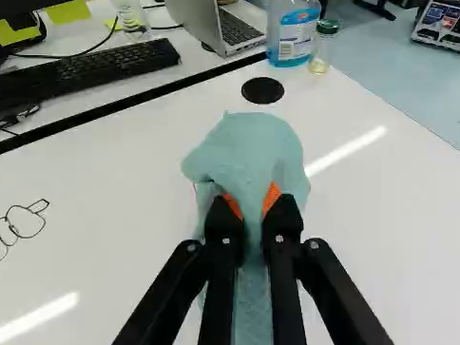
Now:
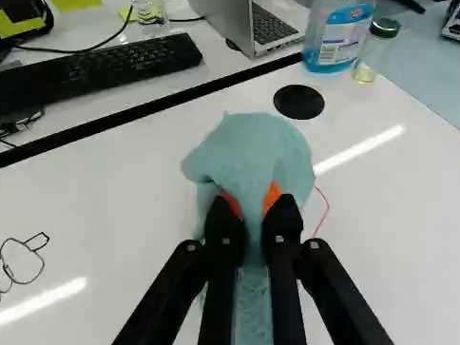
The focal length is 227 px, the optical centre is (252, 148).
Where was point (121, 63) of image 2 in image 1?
[108, 63]
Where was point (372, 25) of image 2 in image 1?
[317, 24]
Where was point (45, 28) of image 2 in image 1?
[39, 38]
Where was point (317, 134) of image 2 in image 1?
[277, 115]
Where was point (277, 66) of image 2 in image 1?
[245, 62]
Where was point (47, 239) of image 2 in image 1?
[47, 203]
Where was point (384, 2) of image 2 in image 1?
[356, 11]
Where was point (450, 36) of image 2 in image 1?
[419, 40]
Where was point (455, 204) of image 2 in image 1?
[386, 162]
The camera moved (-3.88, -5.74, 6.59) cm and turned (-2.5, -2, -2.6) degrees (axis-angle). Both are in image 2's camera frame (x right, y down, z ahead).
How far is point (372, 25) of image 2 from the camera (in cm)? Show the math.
Same point in image 1: (317, 24)
Lens distortion: small
Without the rotation = (317, 24) rotated by (2.5, 2, 2.6) degrees = (333, 13)
Shift in x = 333 - 372 = -39 px
Pixels from centre = 333 - 252 = 81 px
Depth = (focal length * move right - pixels from centre * move ahead) / shift = (227 * (-3.88) - 81 * 6.59) / (-39) = (-880.76 - 533.79) / (-39) = -1414.55 / (-39) = 36.3 cm
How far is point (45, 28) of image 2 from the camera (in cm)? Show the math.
Same point in image 1: (39, 38)
Lens distortion: too large to triangulate
Depth by eye ≈ 53.1 cm
